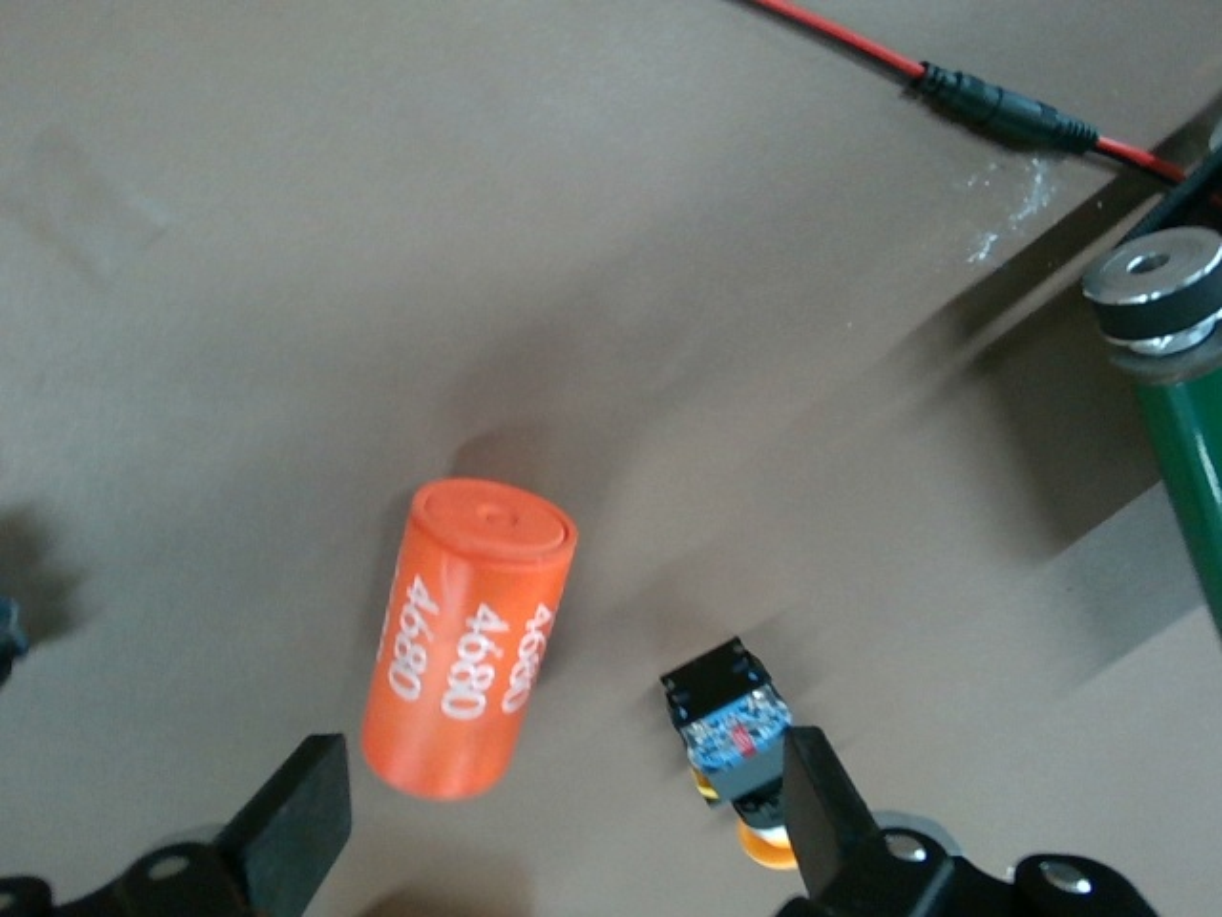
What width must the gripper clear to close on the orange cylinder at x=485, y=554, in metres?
roughly 0.044 m
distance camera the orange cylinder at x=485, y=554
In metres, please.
roughly 0.187 m
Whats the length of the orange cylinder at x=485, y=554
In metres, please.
roughly 0.090 m
